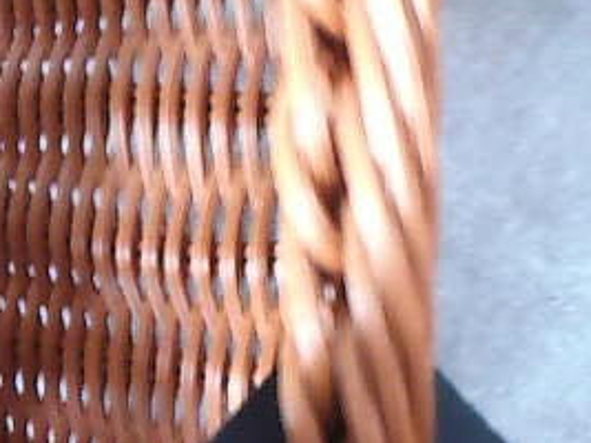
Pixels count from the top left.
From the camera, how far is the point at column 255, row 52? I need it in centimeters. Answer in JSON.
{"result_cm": 17.7}
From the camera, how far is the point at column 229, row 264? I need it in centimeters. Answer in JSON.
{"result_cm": 17.7}
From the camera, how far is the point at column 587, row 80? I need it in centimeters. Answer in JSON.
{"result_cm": 21.2}
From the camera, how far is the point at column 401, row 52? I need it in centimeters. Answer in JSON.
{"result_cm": 8.8}
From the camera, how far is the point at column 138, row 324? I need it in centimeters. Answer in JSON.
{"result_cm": 18.7}
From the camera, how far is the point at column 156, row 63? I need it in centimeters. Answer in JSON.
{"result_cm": 18.9}
